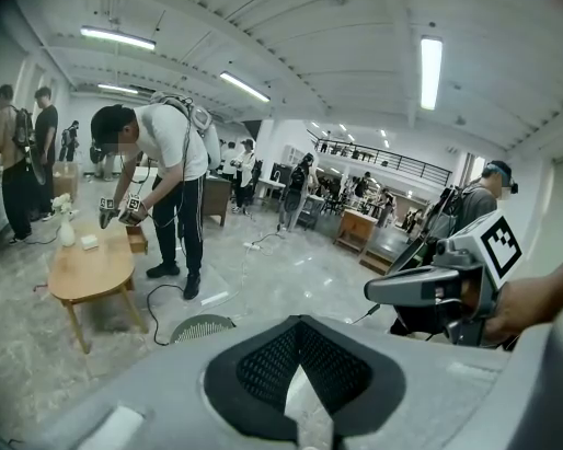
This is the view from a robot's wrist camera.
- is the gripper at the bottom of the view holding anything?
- no, its jaws look empty.
- Say whether the spot at pixel (200, 123) sits closer to the lens than the spot at pixel (385, 281) does.
- nope
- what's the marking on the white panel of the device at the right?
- a black and white square tag
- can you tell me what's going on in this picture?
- a wide-angle view of a big bright room where several people, some wearing backpacks, are standing around tables, with one person in a white shirt leaning over a small wooden table using handheld devices.
- Along the viewing direction, how far away is the spot @ (203, 329)? [m]
- 0.79 m, roughly.
